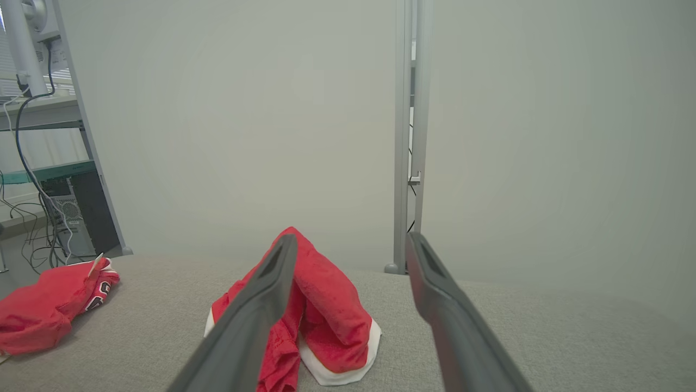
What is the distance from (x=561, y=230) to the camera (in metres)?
0.615

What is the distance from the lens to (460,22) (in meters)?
0.555

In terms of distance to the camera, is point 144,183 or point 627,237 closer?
point 627,237

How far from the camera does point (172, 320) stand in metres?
0.344

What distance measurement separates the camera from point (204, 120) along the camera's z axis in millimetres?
738

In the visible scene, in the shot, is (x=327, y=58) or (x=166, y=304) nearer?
(x=166, y=304)

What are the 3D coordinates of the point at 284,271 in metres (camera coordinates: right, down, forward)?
(-0.021, 0.018, 0.088)

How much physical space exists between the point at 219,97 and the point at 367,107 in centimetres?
40.0

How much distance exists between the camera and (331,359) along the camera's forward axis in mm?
246

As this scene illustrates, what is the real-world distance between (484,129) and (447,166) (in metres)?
0.111

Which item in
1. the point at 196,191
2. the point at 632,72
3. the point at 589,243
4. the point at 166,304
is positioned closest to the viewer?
the point at 166,304

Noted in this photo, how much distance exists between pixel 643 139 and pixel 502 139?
10.80 inches

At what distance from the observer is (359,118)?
65.4 cm

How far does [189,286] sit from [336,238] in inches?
15.78

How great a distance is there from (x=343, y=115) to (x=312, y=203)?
0.810ft

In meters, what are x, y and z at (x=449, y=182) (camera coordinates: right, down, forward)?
(0.248, -0.085, 0.653)

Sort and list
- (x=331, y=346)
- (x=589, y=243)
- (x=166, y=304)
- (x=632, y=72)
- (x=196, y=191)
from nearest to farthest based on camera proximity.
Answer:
(x=331, y=346) < (x=166, y=304) < (x=632, y=72) < (x=589, y=243) < (x=196, y=191)

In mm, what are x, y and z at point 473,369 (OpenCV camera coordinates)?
(27, 33, 57)

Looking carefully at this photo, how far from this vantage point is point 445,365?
0.226 feet

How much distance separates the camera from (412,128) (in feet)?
2.106

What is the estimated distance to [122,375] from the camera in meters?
0.263

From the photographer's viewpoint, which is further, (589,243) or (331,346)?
(589,243)

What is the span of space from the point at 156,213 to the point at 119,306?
594 millimetres
